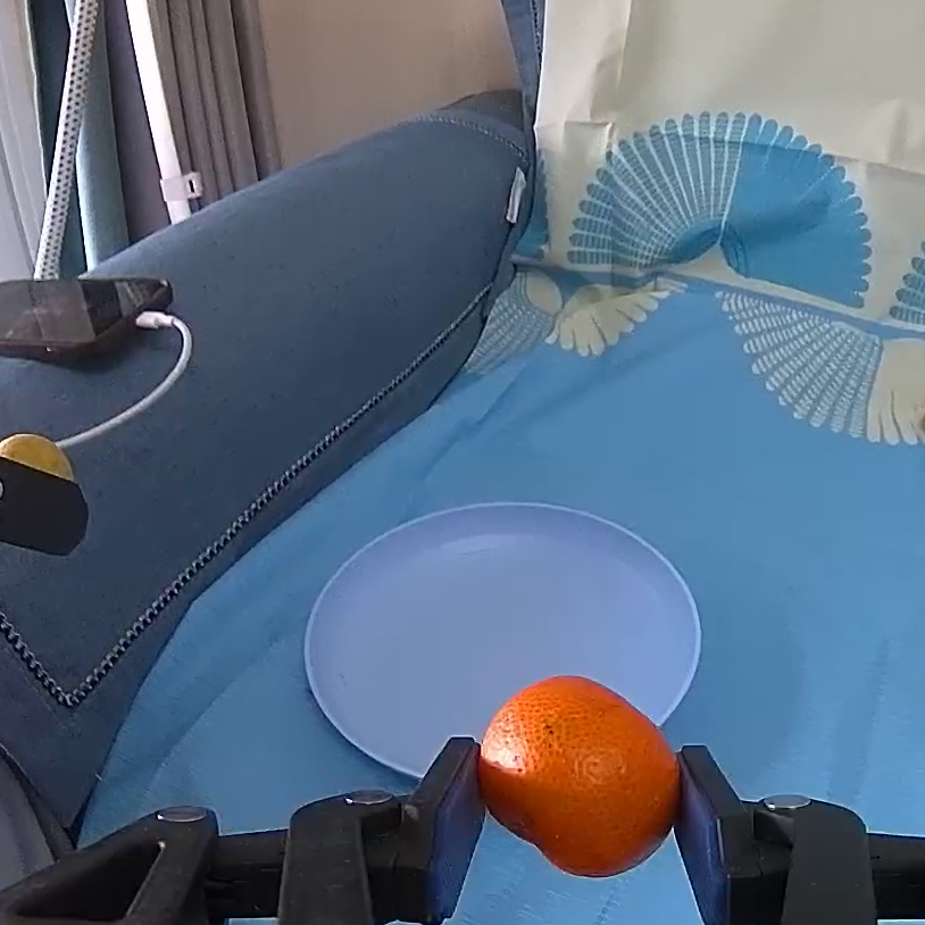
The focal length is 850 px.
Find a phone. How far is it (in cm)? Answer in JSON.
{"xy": [23, 316], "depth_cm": 37.9}
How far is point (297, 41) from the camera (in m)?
0.903
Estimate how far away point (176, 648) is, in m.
0.413
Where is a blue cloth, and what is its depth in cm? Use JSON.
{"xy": [888, 665], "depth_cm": 42.1}
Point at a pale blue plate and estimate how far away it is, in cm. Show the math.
Position in the image: (459, 608)
Edge pixels: (307, 669), (687, 588)
Span in the image = √((687 − 307)² + (669 − 588)²) = 389 px
Physical span ≈ 19.2 cm
Depth = focal length × physical span ÷ span in the image = 850 × 19.2 ÷ 389 = 42.0 cm
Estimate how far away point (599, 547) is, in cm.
46.3
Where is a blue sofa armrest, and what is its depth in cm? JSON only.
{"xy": [333, 291], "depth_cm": 50.6}
